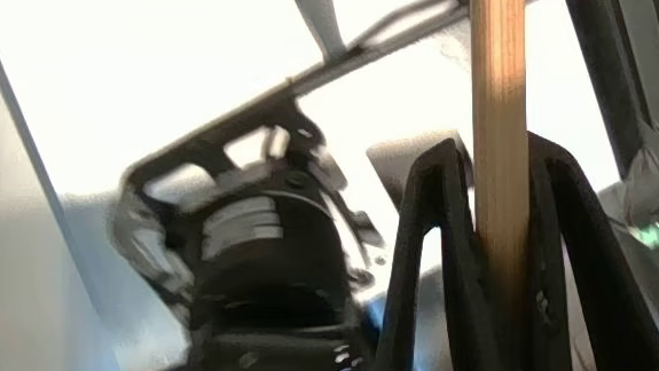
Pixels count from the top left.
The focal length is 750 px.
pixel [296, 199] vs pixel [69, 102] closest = Pixel [296, 199].
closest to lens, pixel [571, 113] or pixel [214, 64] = Pixel [571, 113].
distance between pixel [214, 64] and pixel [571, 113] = 30.4 inches.
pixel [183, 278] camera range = 17.9 inches.
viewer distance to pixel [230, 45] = 43.1 inches.
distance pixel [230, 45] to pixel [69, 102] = 9.5 inches.
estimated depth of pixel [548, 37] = 15.2 inches.
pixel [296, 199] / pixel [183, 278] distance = 3.7 inches.
